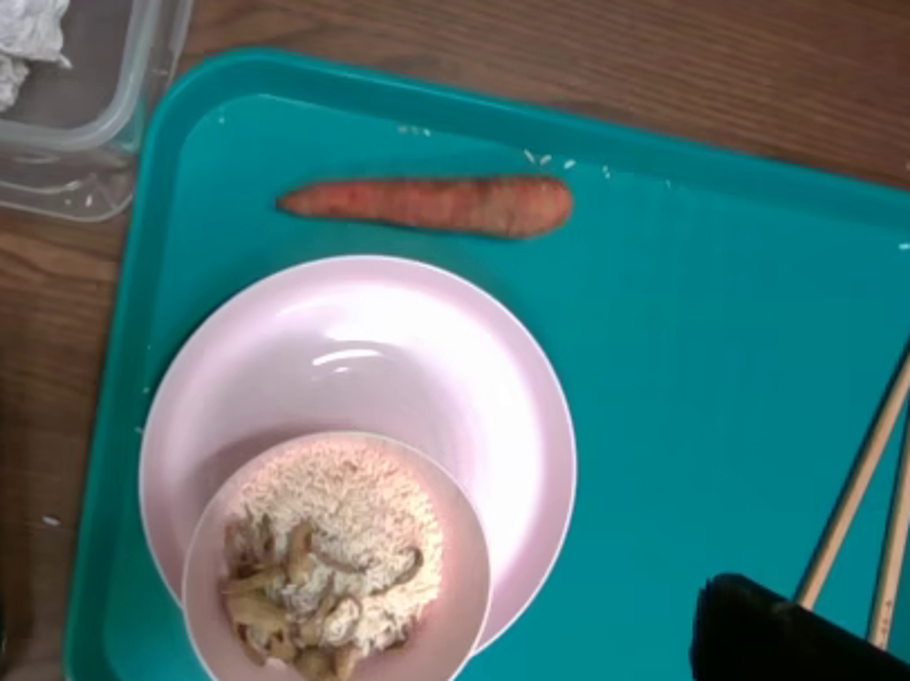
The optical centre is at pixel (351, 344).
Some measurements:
Q: how far is the carrot from the camera along each axis (x right, y up, z backward)? give three numbers in mm.
A: (68, 57, -303)
